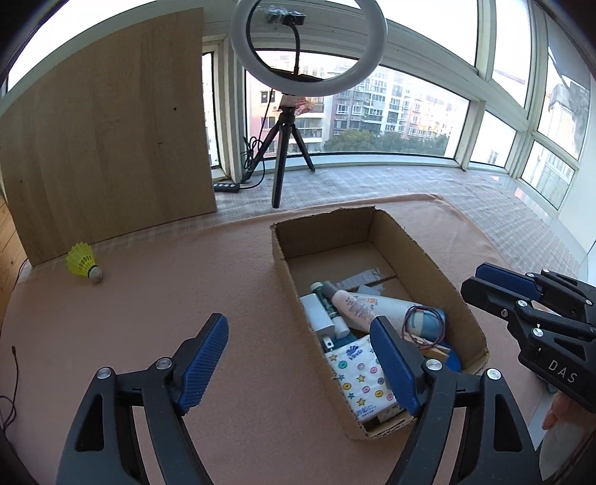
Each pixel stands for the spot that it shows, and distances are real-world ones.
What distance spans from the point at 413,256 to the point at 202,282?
286 mm

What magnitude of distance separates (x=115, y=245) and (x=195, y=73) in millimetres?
343

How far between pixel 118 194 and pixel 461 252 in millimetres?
658

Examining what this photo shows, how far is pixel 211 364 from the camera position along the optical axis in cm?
8.4

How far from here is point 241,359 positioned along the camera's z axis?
0.730 ft

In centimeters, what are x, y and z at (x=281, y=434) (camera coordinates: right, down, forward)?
(-1.7, 17.0, 16.7)

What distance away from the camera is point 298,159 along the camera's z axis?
56.2 centimetres

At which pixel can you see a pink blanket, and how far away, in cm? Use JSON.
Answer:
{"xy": [223, 284], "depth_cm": 29.3}

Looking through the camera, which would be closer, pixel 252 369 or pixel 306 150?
pixel 252 369

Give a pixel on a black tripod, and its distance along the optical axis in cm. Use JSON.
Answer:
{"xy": [284, 157], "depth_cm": 40.5}

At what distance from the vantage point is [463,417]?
0.530ft

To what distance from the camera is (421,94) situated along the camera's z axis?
0.53m

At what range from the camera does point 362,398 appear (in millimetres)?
160

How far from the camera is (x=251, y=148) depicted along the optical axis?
0.44 m

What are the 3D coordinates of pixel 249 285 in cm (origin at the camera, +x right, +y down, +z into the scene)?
(-6.5, 4.1, 29.4)

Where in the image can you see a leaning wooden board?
(107,131)

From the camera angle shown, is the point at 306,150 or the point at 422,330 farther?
the point at 306,150

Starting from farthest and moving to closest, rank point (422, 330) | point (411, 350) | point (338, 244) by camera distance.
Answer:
point (338, 244), point (422, 330), point (411, 350)

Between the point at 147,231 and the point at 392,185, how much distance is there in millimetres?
572

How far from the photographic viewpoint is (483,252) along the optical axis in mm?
365
